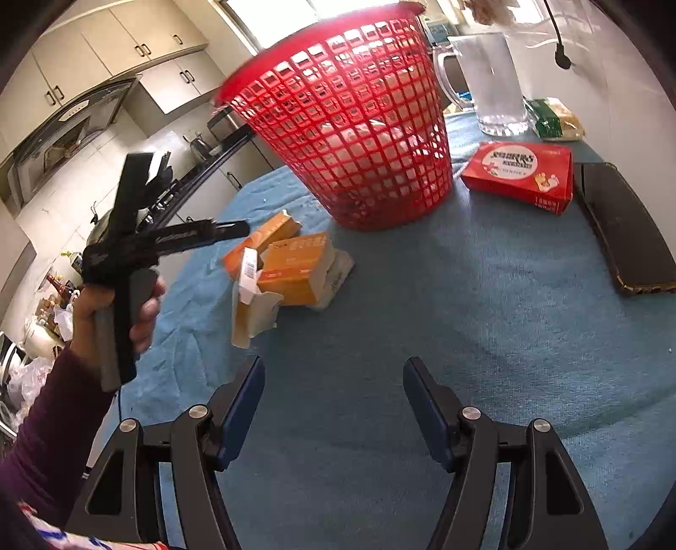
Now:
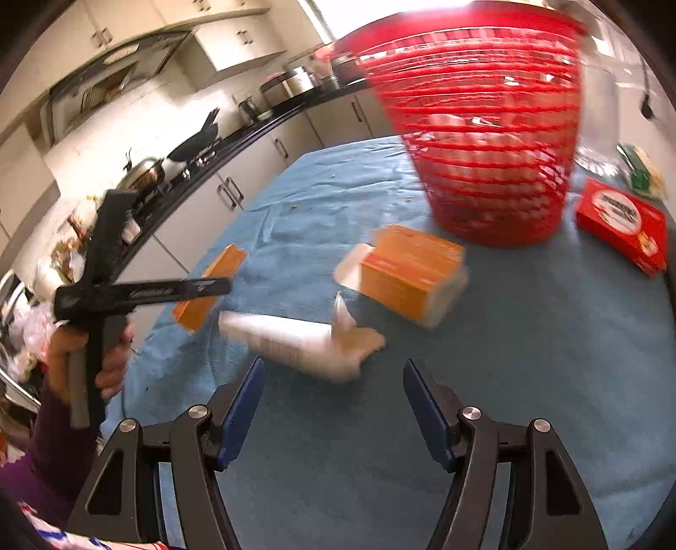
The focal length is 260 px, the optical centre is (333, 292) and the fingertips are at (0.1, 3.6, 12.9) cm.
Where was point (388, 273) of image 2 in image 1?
[276, 280]
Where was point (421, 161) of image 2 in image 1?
[303, 174]
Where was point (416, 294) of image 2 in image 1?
[302, 284]
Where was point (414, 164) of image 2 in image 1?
[299, 178]
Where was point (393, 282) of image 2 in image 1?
[283, 284]
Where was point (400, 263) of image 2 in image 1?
[284, 268]
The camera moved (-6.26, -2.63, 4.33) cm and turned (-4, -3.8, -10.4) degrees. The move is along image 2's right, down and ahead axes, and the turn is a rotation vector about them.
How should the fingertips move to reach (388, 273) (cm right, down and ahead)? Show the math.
In image 1: (276, 280)
Lens distortion: small
With the camera's turn undone = (276, 280) rotated by (4, 3.8, 10.4) degrees = (298, 254)
Disparity in x = 298 − 388 = -90 px
Pixels from centre = 298 − 333 = -35 px
Depth = (focal length × move right − pixels from centre × move ahead) ÷ disparity = (260 × (-6.26) − (-35) × 4.33) ÷ (-90) = (-1627.6 − (-151.55)) ÷ (-90) = -1476.05 ÷ (-90) = 16.4 cm
Right of the camera = (x − centre x) × depth ÷ focal length = (388 − 333) × 16.4 ÷ 260 = 3.5 cm
Down from the camera = (y − centre y) × depth ÷ focal length = (273 − 292) × 16.4 ÷ 260 = -1.2 cm
From the fingertips = (right, down, depth) − fingertips = (3.5, -1.2, 16.4) − (0.1, 3.6, 12.9) = (3.4, -4.8, 3.5) cm
If I closed now, would that point be between the fingertips? no
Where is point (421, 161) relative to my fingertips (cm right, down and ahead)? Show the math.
In image 1: (303, 174)
Lens distortion: too large to triangulate
Depth by eye ≈ 17.5 cm
Right of the camera ≈ 6.8 cm
Down from the camera ≈ -10.1 cm
From the fingertips = (right, down, depth) − fingertips = (6.8, -10.1, 17.5) − (0.1, 3.6, 12.9) = (6.7, -13.7, 4.6) cm
If I closed now, would that point be between the fingertips? no
